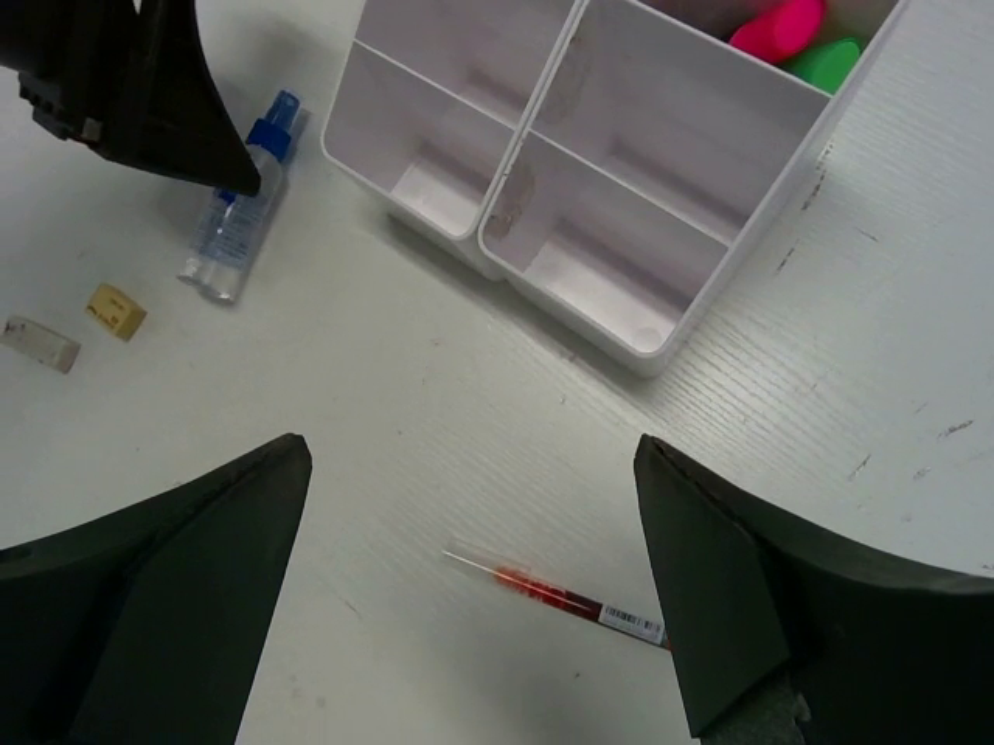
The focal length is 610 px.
1. The thin red pen located at [559, 590] sits on which side of the fingers, left or right? Reply in plain English.
To grasp the thin red pen located at [559, 590], the jaws have to slide right.
2. Teleop check — nudging the hand 0.05 metres forward, would it still be short of the thin red pen located at [559, 590]?
No.
